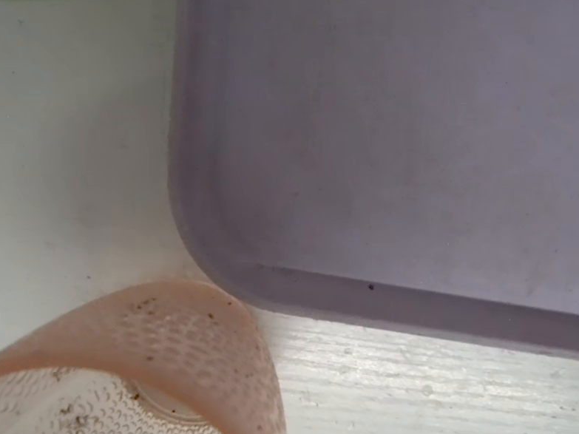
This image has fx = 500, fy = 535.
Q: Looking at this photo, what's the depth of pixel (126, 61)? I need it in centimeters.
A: That's 14.5 cm.
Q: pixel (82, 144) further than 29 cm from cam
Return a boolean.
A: false
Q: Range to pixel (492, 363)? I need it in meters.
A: About 0.156 m.
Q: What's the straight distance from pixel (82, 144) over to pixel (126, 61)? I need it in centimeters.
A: They're about 2.6 cm apart.
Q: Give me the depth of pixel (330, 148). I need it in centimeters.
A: Around 14.3 cm.
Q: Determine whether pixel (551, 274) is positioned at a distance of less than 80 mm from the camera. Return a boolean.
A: false
